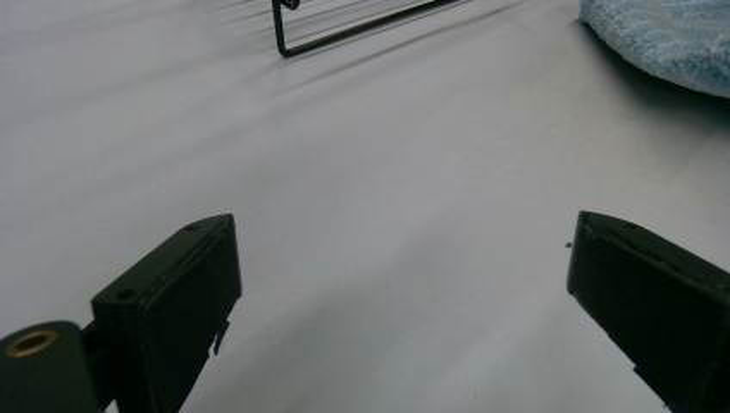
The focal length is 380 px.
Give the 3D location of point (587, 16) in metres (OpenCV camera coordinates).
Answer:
(0.158, -0.136, 0.264)

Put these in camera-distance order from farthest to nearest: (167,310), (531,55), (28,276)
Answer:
(531,55) → (28,276) → (167,310)

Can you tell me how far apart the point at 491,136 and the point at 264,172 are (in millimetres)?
119

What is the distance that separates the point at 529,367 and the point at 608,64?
0.22 m

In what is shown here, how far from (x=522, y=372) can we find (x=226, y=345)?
103mm

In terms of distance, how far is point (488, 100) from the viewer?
21.6cm

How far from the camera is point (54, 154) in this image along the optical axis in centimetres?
16.6

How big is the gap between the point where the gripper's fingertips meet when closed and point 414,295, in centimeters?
4.1

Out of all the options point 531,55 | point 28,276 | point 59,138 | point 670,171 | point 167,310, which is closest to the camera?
point 167,310

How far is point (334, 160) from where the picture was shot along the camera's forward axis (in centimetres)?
17.9

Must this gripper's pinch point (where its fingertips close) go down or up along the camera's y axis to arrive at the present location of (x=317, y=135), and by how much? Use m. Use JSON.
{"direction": "up", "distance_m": 0.043}

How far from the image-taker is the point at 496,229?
0.541ft

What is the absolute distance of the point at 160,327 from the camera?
62 millimetres

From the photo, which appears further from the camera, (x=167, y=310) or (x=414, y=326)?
(x=414, y=326)

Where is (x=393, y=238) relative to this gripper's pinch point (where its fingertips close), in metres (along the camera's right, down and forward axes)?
(0.002, 0.006, 0.044)

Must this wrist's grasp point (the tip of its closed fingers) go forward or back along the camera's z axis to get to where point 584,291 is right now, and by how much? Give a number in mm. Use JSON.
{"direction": "back", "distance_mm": 26}

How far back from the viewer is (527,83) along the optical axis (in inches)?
9.03

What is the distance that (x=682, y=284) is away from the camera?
64mm

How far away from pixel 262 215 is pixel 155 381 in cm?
10.1

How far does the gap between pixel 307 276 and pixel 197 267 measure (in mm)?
74

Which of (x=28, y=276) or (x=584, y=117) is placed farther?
(x=584, y=117)

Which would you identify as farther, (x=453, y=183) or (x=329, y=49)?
(x=329, y=49)

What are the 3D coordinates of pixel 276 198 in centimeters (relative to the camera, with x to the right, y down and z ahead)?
(-3.9, -0.4, 16.3)

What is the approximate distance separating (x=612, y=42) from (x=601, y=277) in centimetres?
22.7

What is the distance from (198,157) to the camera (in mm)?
172

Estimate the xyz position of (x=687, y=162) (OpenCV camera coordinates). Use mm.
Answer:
(176, -24, 202)

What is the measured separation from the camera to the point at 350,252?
0.498 ft
